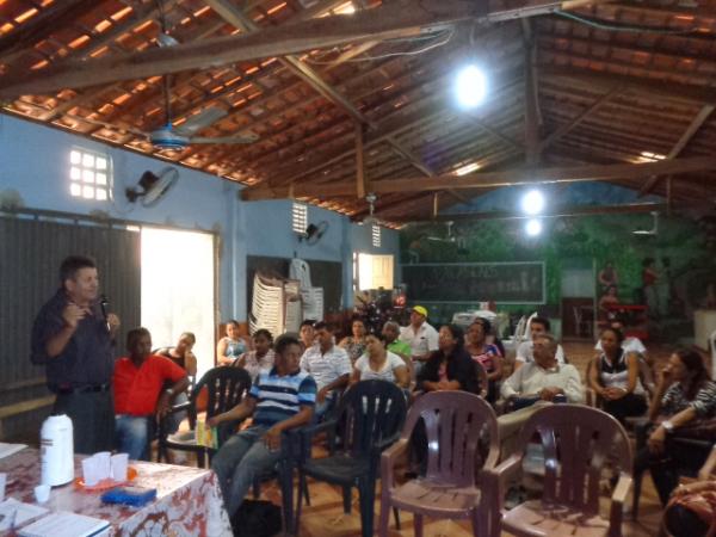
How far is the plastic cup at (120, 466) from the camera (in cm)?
184.4
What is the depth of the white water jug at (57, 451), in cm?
179.8
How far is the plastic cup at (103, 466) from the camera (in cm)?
182.0
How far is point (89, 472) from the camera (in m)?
1.783
